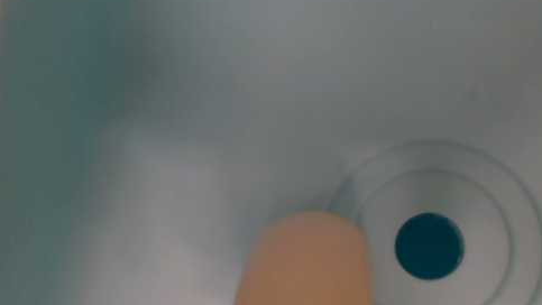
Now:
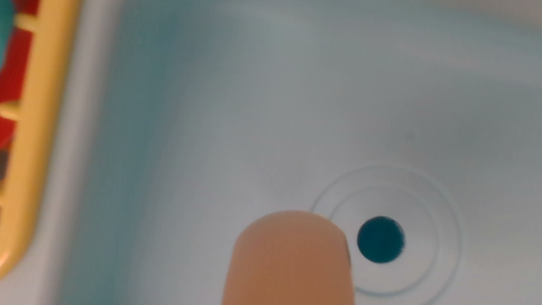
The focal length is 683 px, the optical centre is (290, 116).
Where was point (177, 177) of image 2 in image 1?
[139, 163]
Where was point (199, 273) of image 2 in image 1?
[173, 297]
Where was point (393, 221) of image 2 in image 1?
[446, 219]
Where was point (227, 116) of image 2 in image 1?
[207, 74]
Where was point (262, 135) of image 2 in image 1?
[258, 100]
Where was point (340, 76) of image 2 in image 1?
[368, 14]
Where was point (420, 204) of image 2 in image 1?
[484, 195]
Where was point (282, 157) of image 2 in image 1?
[287, 132]
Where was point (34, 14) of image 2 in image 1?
out of view
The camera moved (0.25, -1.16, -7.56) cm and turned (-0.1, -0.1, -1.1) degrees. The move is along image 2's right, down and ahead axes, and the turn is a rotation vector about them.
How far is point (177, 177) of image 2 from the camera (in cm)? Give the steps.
In image 1: (139, 163)
Lens distortion: small
Without the rotation = (139, 163) rotated by (0.1, 0.1, 1.1) degrees = (139, 159)
Shift in x = 139 - 177 = -38 px
Pixels from centre = 139 - 290 = -151 px
Depth = (focal length * move right - pixels from centre * move ahead) / shift = (683 * 0.25 - (-151) * (-7.56)) / (-38) = (170.75 - 1141.56) / (-38) = -970.81 / (-38) = 25.5 cm
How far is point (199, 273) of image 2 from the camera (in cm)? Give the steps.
In image 1: (173, 297)
Lens distortion: small
Without the rotation = (173, 297) rotated by (0.1, 0.1, 1.1) degrees = (171, 293)
Shift in x = 171 - 199 = -28 px
Pixels from centre = 171 - 290 = -119 px
Depth = (focal length * move right - pixels from centre * move ahead) / shift = (683 * 0.25 - (-119) * (-7.56)) / (-28) = (170.75 - 899.64) / (-28) = -728.89 / (-28) = 26.0 cm
